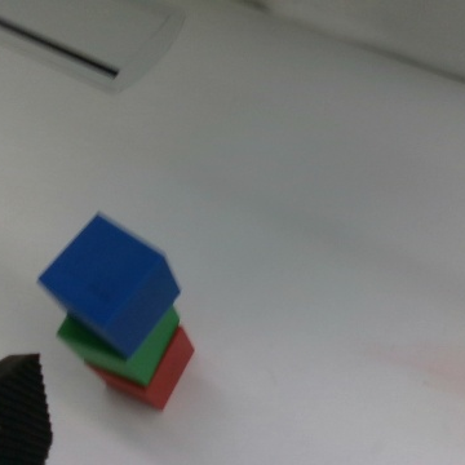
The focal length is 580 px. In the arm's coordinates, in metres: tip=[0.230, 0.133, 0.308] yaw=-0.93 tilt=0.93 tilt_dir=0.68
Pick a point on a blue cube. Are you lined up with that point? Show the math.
Blue cube: at (107, 283)
Where the gripper would land if it went straight down: below the image
Gap right in the image ≈ -0.089 m
Gap up in the image ≈ 0.106 m
Image right, in the arm's axes = (cos(yaw), sin(yaw)) = (cos(-0.93), sin(-0.93)) = (0.598, -0.802)
Image up, in the arm's axes = (-sin(yaw), cos(yaw)) = (0.802, 0.598)
Move = gap right * image right + gap up * image up = -0.089 * (0.598, -0.802) + 0.106 * (0.802, 0.598) = (0.032, 0.135) m
Target = tip + move = (0.230, 0.133) + (0.032, 0.135) = (0.262, 0.268) m
Distance to move = sqrt(0.032^2 + 0.135^2) = 0.139 m
Lined up (within 0.02 m)? 0.139 >= 0.02, so no
